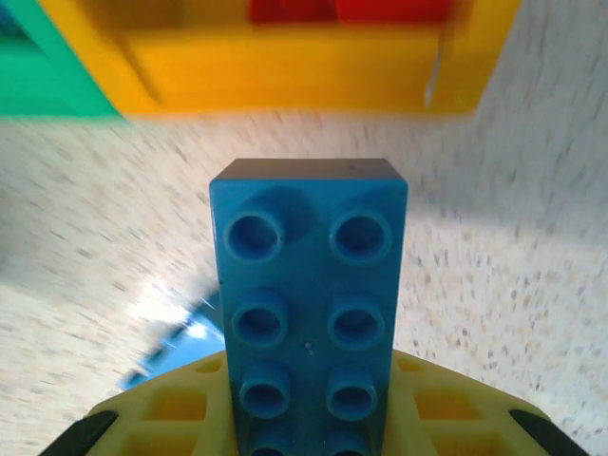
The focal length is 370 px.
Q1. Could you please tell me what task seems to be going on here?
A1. The gripper seems to be picking up or placing a toy building brick.

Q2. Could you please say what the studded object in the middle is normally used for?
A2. It is normally used for building things by snapping it together with other toy bricks.

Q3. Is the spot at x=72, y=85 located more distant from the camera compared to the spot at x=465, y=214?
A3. No.

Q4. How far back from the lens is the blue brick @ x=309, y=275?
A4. 6.7 cm.

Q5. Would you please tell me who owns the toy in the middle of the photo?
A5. I'm afraid I can't tell who owns it from the photo.

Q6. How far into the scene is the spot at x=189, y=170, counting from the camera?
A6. 16.6 cm.

